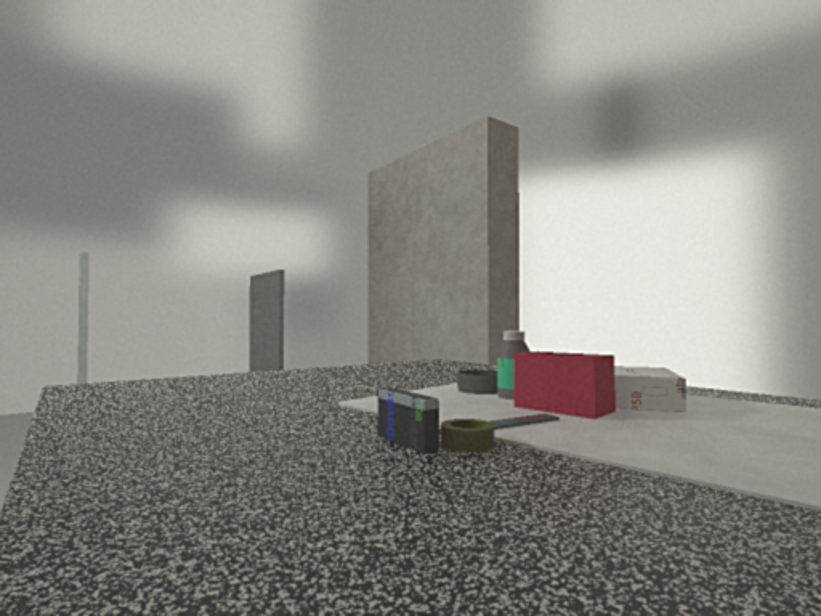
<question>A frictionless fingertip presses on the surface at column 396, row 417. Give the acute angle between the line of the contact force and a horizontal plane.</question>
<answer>0°</answer>
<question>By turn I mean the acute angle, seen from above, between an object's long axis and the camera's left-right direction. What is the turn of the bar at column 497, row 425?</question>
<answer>29°</answer>
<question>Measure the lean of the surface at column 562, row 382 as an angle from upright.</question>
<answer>0°</answer>
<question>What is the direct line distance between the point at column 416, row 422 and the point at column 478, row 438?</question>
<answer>56 mm</answer>
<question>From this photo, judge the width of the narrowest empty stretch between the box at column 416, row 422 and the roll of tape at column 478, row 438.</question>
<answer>11 mm</answer>
